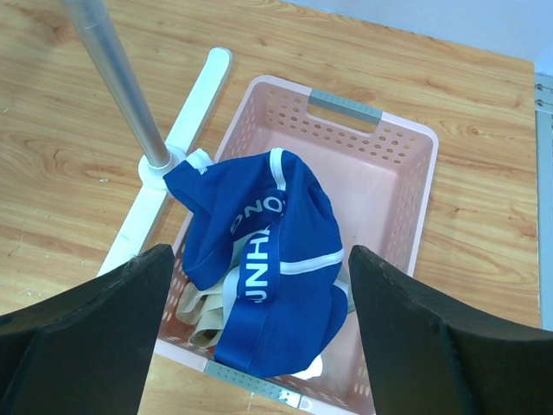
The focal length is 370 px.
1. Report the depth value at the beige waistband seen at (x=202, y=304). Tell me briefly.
That's 357 mm.
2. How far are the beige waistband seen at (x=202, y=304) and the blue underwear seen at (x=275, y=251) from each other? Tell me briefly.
My estimate is 127 mm.
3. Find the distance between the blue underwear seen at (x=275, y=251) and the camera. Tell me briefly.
271 mm from the camera.
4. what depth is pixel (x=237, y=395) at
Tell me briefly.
Somewhere near 360 mm.
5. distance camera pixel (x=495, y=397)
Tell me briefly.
Close to 56 mm.
